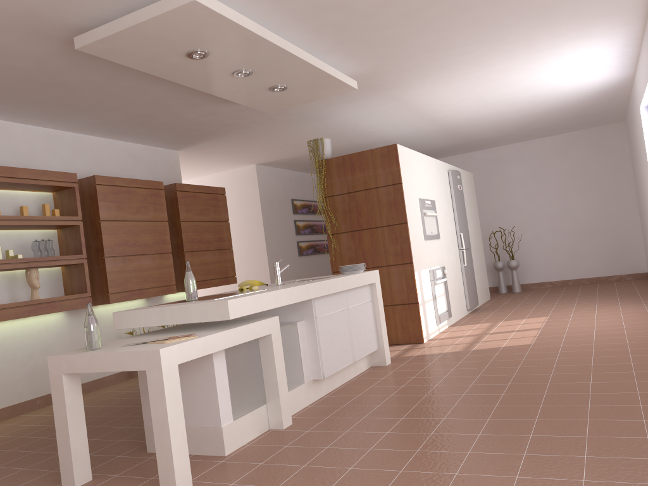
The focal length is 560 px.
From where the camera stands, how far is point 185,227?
6.22m

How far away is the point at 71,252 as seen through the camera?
16.5 ft

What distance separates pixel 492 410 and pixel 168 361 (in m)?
1.77

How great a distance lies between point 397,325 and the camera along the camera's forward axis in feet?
18.5

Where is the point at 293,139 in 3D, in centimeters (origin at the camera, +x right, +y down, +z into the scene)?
(-39, -130, 705)

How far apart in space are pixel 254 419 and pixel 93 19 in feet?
8.13

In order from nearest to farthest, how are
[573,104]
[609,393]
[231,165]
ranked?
1. [609,393]
2. [573,104]
3. [231,165]

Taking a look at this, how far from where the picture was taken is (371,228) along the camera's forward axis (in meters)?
5.76

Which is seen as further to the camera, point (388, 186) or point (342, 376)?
point (388, 186)

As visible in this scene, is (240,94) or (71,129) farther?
(71,129)

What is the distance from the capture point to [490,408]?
3.12 metres

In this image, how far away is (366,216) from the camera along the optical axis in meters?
5.76

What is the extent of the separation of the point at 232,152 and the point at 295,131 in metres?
1.12

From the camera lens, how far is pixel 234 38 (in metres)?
3.45

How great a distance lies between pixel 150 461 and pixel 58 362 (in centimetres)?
73

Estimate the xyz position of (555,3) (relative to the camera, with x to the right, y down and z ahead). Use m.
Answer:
(1.61, -1.67, 3.90)

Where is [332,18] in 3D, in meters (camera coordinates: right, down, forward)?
(0.06, -1.47, 3.67)

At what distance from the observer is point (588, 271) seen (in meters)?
9.14

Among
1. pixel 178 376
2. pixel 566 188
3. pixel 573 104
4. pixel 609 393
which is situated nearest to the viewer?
pixel 178 376

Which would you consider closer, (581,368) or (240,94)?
(581,368)

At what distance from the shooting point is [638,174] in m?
7.68

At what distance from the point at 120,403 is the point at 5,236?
168cm

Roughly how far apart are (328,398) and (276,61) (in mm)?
2359
